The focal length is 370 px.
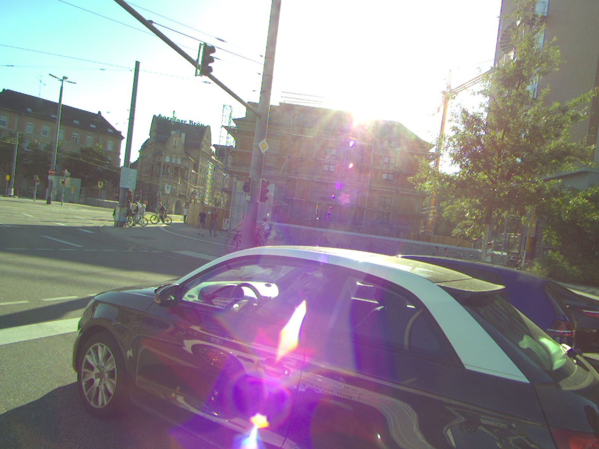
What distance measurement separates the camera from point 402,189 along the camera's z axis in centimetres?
3765

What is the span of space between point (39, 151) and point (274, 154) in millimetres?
56355

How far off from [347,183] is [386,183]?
455 centimetres

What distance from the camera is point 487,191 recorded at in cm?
879

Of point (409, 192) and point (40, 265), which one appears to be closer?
point (40, 265)

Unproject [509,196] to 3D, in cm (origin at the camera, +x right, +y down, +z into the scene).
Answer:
(493, -63, 840)

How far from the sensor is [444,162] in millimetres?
9707

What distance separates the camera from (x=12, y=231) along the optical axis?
1526 cm

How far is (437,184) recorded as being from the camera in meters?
9.52

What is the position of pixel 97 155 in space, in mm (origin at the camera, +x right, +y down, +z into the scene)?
(-40263, -13245, 76713)

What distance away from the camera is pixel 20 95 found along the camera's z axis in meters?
79.4

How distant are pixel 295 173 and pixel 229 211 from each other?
26.4 ft

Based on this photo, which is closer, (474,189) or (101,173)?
(474,189)

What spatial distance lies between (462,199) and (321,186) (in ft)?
93.8

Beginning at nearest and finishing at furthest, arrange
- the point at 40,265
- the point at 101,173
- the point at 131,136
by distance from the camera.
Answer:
the point at 40,265
the point at 131,136
the point at 101,173

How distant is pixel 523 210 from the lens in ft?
29.0

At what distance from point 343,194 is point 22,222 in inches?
995

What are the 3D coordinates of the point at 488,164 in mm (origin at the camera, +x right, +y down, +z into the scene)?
(4565, -1393, 8689)

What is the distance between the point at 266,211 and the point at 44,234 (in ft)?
51.5

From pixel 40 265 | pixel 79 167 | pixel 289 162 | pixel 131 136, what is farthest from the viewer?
pixel 79 167

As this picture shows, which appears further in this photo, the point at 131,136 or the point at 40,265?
the point at 131,136

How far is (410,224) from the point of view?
1475 inches

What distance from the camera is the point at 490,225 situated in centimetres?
937
